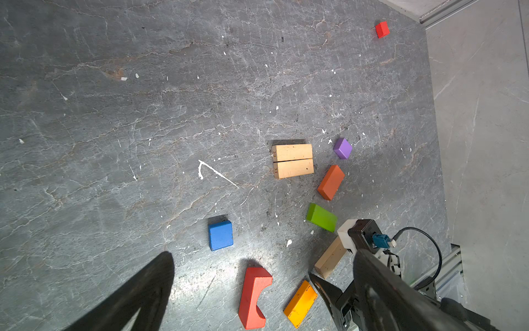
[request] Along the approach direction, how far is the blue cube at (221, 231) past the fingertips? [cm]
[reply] 12.1 centimetres
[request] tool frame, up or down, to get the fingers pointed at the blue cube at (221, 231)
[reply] down
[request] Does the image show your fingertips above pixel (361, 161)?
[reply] no
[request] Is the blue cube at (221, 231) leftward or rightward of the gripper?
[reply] left
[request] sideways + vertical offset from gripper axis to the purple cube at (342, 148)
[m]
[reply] right by 0.160 metres, down by 0.066 metres
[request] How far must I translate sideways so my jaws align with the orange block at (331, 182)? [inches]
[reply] right by 5.1 inches
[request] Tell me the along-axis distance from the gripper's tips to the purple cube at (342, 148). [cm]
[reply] 27.5 centimetres
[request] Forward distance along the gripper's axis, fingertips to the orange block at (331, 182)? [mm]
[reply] 231 millimetres
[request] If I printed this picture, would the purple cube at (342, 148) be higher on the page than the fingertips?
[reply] yes
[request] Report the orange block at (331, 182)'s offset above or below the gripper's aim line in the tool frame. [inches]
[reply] down by 4.4 inches
